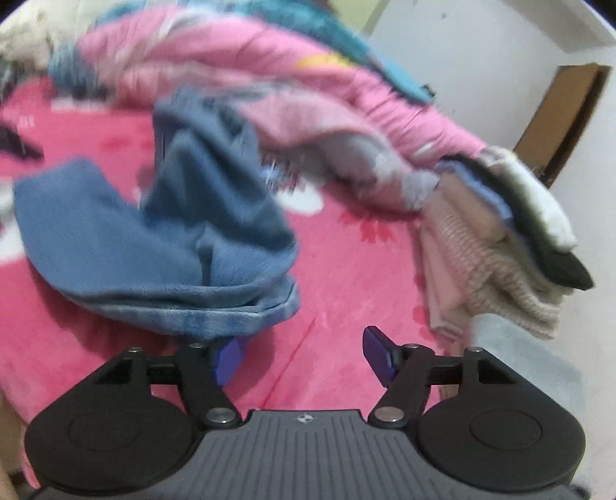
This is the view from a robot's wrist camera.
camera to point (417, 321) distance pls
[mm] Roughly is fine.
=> 334 millimeters
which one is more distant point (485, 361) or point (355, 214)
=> point (355, 214)
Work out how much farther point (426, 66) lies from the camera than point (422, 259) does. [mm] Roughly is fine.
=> 1195 millimeters
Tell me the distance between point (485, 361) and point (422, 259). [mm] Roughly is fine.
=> 409 millimeters
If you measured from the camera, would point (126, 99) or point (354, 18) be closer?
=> point (126, 99)
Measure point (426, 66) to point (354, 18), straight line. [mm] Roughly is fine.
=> 638 millimeters
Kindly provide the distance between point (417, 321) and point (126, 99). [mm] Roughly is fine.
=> 698 millimeters
